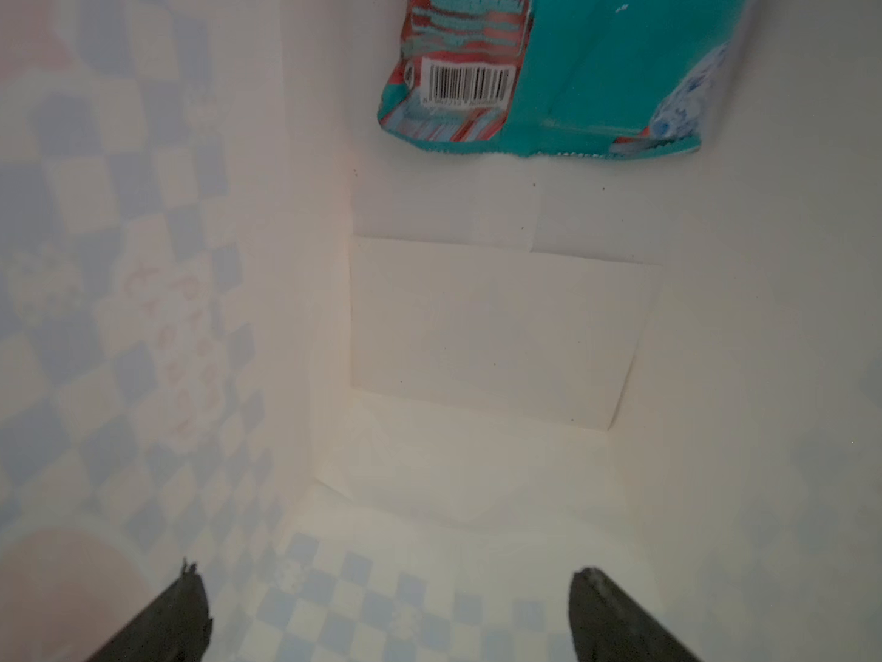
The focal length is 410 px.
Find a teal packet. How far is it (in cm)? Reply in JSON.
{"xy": [519, 77], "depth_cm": 16.1}
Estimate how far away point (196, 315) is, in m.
0.12
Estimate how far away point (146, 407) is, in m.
0.11
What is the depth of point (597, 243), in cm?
19.2
